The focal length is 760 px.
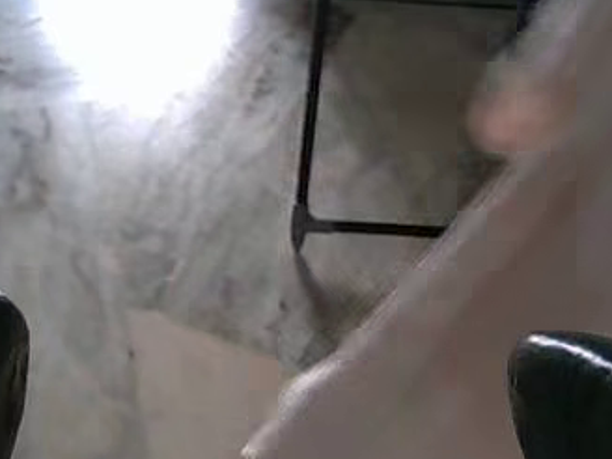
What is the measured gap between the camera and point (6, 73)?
1.233 meters

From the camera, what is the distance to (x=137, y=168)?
43.70 inches

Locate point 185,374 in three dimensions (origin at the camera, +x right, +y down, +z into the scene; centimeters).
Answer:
(-14.2, 17.1, 87.3)

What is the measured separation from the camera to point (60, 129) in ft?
3.777

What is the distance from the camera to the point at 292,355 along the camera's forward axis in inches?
35.91

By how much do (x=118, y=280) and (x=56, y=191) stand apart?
7.57 inches

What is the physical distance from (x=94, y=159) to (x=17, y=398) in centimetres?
106.4

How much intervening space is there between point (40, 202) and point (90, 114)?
0.685ft

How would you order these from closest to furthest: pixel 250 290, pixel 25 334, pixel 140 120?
pixel 25 334 < pixel 250 290 < pixel 140 120

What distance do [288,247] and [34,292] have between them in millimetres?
342

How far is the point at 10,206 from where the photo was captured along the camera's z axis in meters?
1.023

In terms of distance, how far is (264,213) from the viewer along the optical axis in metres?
1.076

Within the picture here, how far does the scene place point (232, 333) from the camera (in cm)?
92.3

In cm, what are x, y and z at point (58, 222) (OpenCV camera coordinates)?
(-34.0, -1.0, 101.4)

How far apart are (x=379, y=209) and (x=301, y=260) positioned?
0.523 ft

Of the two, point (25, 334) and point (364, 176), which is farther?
point (364, 176)

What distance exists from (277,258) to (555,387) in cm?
92.8

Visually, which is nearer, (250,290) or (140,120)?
(250,290)

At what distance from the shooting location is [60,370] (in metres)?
0.853

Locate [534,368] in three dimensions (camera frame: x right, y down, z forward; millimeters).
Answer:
(29, 18, 98)

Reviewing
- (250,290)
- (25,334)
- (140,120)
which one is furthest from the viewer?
(140,120)

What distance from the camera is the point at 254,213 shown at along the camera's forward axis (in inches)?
42.26
